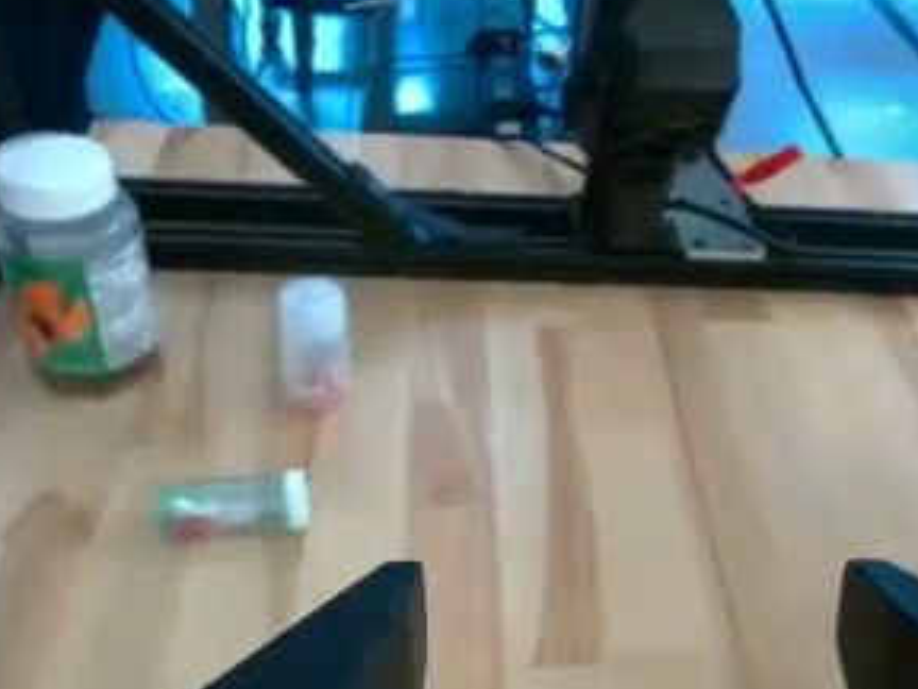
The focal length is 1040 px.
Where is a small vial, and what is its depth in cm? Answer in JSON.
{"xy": [307, 301], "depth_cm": 49.0}
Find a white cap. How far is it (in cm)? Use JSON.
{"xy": [46, 170], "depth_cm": 45.1}
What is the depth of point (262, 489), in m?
0.453
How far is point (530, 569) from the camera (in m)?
0.458
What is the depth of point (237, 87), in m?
0.534
